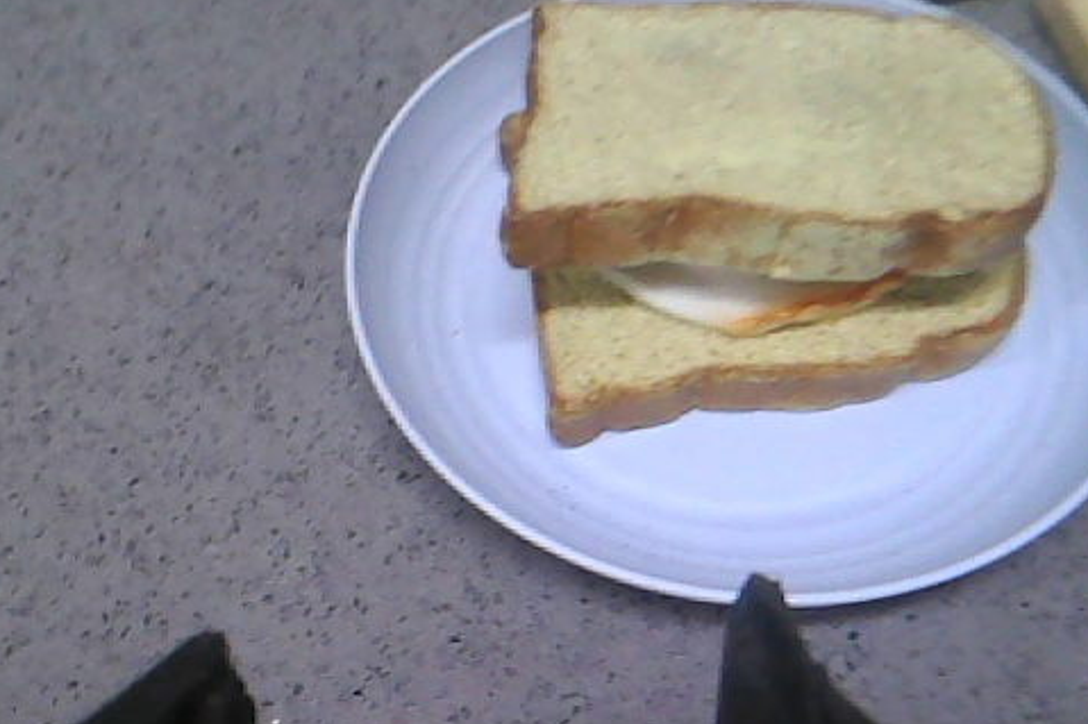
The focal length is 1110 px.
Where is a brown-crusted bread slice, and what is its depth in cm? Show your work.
Pixel: (823, 144)
Edge pixels: (505, 128), (1052, 151)
Size in pixels = √((1052 - 505)² + (151 - 128)²) = 547 px
Actual size ≈ 15.5 cm
Depth = focal length · actual size / size in pixels = 1110 · 15.5 / 547 = 31.5 cm
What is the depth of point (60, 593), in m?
0.309
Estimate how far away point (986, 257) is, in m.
0.282
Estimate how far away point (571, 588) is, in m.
0.300
